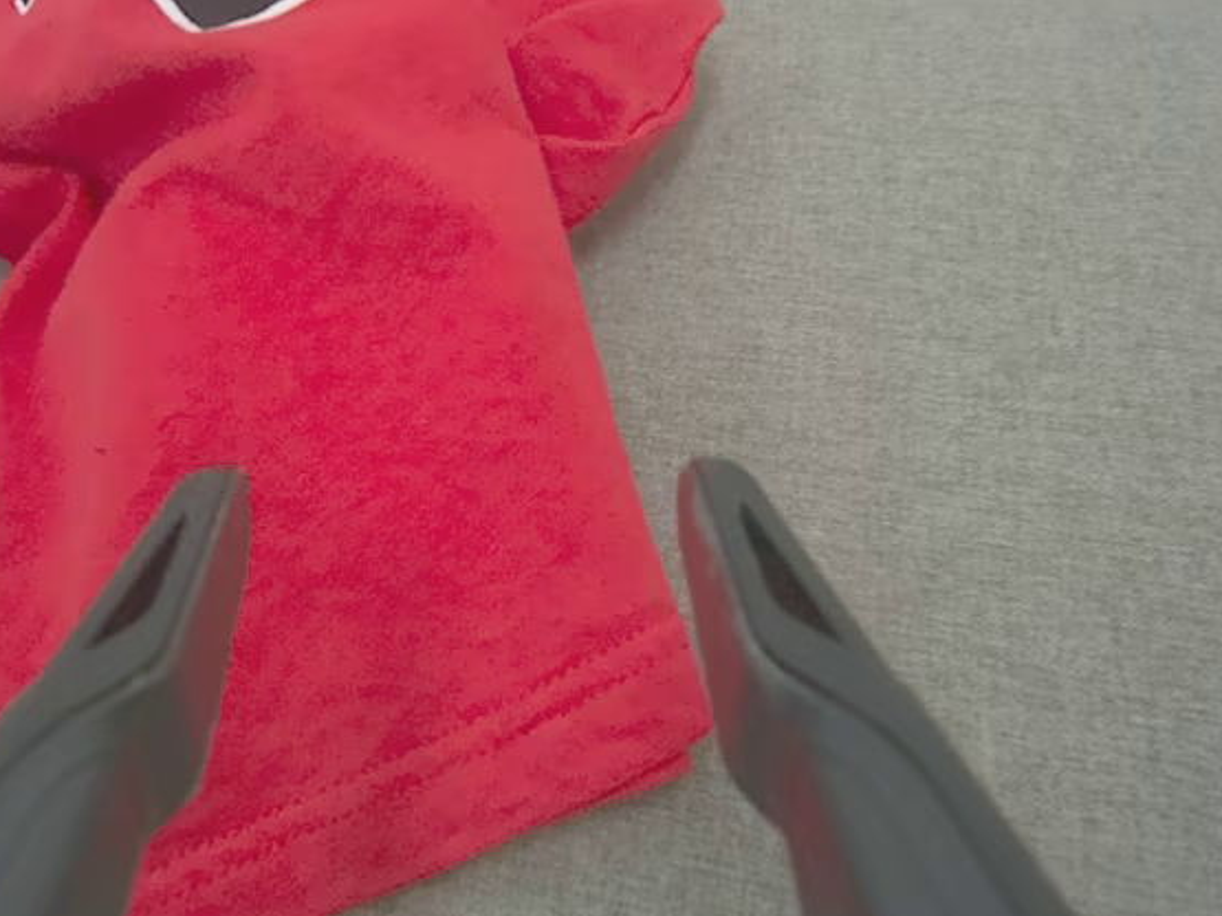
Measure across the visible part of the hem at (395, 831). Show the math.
Real size ≈ 1.7 cm
Edge pixels: (368, 769), (418, 882)
Size in the image = sqrt((418 - 368)^2 + (882 - 769)^2) = 124 px
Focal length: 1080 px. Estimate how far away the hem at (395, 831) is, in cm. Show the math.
Depth = focal length * real size / size in the image = 1080 * 1.7 / 124 = 14.8 cm
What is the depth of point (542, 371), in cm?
17.1
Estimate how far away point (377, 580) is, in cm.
16.6
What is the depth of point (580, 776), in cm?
15.5
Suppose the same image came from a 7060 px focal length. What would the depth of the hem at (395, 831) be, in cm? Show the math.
Depth = focal length * real size / size in the image = 7060 * 1.7 / 124 = 96.8 cm
